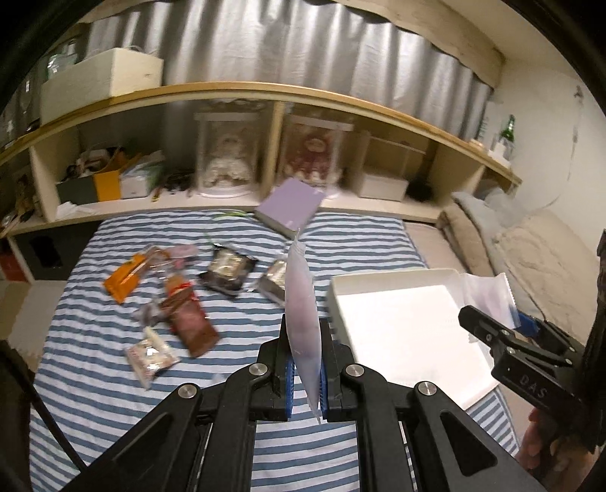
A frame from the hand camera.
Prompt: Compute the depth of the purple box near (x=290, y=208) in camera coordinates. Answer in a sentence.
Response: The purple box near (x=290, y=208) appears at a camera distance of 52.9 cm.

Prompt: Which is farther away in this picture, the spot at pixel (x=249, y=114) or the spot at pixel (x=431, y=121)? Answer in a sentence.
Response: Comparing how far the spot at pixel (x=249, y=114) and the spot at pixel (x=431, y=121) are from the camera, the farther is the spot at pixel (x=431, y=121).

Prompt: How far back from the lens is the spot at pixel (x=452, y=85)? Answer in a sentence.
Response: In this image, the depth of the spot at pixel (x=452, y=85) is roughly 64.7 cm.

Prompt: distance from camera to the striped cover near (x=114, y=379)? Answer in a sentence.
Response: The camera sees the striped cover near (x=114, y=379) at a depth of 23.6 cm.

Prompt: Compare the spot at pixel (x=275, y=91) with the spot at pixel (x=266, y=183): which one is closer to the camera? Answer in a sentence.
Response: Comparing the spot at pixel (x=275, y=91) with the spot at pixel (x=266, y=183), the nearer to the camera is the spot at pixel (x=275, y=91).

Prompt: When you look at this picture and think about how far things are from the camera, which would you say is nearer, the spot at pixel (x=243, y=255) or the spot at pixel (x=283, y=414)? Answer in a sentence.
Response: Between the spot at pixel (x=243, y=255) and the spot at pixel (x=283, y=414), the one that comes first in depth is the spot at pixel (x=283, y=414).

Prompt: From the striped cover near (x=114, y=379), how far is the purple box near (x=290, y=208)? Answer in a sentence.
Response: The estimated distance from the purple box near (x=290, y=208) to the striped cover near (x=114, y=379) is 46.8 cm.

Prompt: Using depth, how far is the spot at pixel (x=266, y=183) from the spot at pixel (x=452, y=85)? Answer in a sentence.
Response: The distance from the spot at pixel (x=266, y=183) to the spot at pixel (x=452, y=85) is 87.6 cm.

